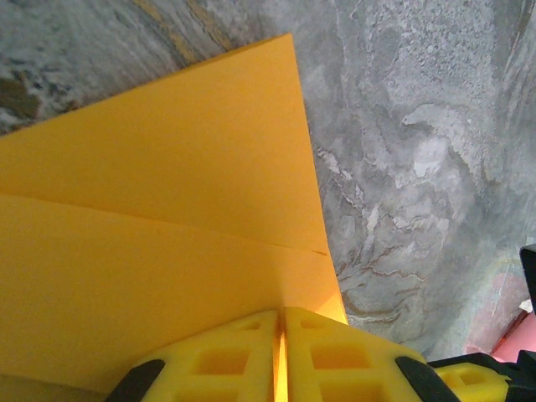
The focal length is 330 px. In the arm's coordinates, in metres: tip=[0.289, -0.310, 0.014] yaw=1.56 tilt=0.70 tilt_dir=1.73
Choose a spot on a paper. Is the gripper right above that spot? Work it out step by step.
Paper: pixel (168, 210)
Going straight down, the gripper lands at: (276, 324)
Offset right in the image ~ -0.027 m
Offset up in the image ~ 0.042 m
Image right, in the arm's axes = (cos(yaw), sin(yaw)) = (cos(1.56), sin(1.56)) = (0.011, 1.000)
Image up, in the arm's axes = (-sin(yaw), cos(yaw)) = (-1.000, 0.011)
Move = offset right * image right + offset up * image up = -0.027 * (0.011, 1.000) + 0.042 * (-1.000, 0.011) = (-0.042, -0.027) m
New position = tip + move = (0.289, -0.310) + (-0.042, -0.027) = (0.247, -0.337) m
Length of the move = sqrt((-0.042)**2 + (-0.027)**2) = 0.050 m
Lined up (within 0.02 m)? 0.050 >= 0.02, so no
